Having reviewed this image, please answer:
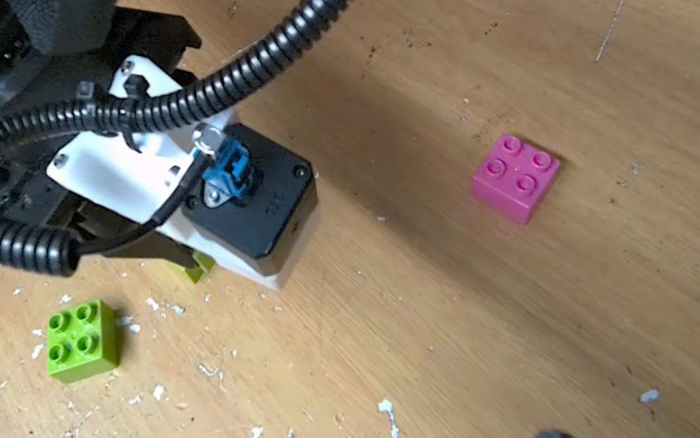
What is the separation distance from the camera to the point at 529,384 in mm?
290

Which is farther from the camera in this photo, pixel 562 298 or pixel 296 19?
pixel 562 298

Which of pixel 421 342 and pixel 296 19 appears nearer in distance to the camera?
pixel 296 19

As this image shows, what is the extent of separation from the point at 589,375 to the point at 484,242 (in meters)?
0.071

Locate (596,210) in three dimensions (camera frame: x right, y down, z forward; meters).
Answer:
(0.122, -0.007, 0.325)

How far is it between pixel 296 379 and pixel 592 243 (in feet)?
0.527

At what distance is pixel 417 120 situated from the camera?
1.175ft

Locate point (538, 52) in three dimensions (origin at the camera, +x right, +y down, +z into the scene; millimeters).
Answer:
(113, -99, 374)

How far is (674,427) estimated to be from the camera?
0.923 ft

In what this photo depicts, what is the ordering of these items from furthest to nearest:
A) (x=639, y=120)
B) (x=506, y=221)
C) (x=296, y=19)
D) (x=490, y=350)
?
1. (x=639, y=120)
2. (x=506, y=221)
3. (x=490, y=350)
4. (x=296, y=19)

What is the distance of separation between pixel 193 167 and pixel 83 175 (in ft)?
0.126

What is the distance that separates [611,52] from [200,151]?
0.970 ft

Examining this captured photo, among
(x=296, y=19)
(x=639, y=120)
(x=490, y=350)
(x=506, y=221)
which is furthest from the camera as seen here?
(x=639, y=120)

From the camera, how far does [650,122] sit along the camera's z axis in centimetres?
34.6

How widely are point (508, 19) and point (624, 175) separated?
11.9 cm

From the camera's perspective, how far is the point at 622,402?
28.6 cm

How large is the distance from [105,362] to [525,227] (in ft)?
0.755

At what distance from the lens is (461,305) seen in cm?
30.8

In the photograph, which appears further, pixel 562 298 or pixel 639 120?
pixel 639 120

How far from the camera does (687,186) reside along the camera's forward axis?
328 millimetres

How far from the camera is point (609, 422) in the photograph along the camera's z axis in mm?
283

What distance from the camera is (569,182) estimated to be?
33.3 centimetres

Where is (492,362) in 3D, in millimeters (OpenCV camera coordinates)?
(63, 60, 295)
